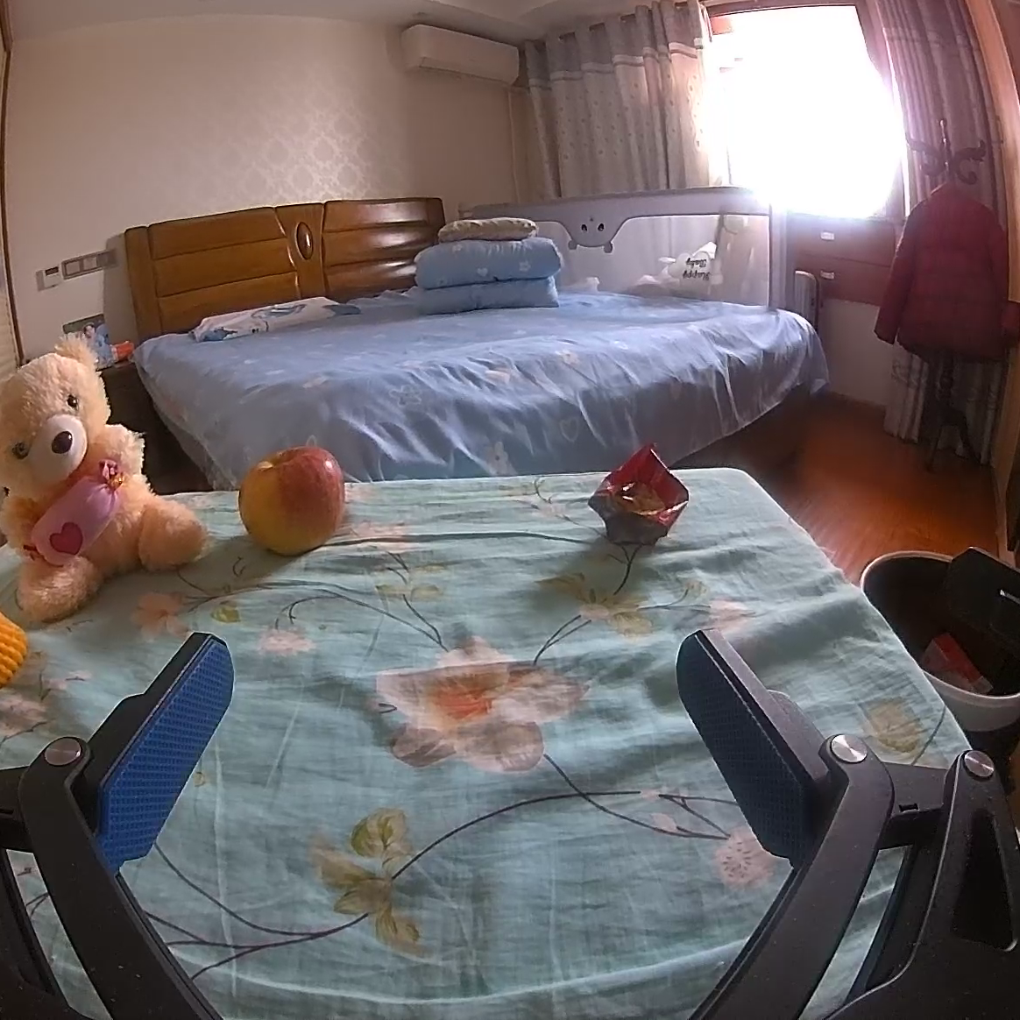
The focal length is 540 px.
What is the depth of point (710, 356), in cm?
105.8
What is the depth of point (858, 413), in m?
2.09
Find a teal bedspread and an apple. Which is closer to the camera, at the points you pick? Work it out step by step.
Teal bedspread: pixel (454, 796), depth ≈ 22.3 cm
Apple: pixel (293, 492), depth ≈ 41.7 cm
Comparison: 22.3 < 41.7
Answer: teal bedspread
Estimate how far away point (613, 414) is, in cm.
83.7
